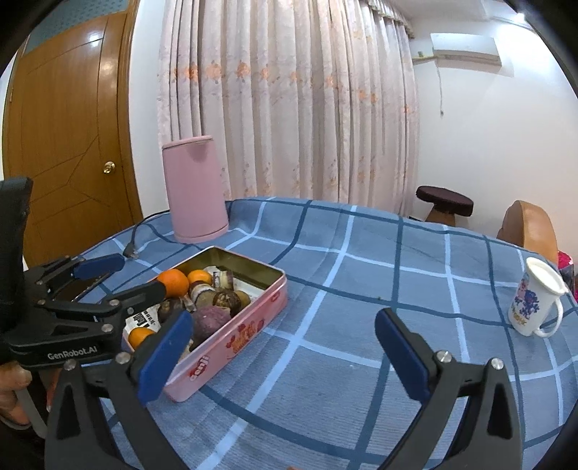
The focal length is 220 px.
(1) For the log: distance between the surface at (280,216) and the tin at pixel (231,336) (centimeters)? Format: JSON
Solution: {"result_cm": 33.3}
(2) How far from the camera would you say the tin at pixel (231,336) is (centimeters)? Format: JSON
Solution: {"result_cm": 20.7}
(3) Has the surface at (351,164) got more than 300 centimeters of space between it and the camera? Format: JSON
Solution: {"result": false}
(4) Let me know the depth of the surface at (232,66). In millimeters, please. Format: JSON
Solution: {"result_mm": 861}
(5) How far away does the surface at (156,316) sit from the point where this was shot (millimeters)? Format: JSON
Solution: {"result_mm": 261}
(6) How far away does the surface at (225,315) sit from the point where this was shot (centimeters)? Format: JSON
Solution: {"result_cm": 22.3}
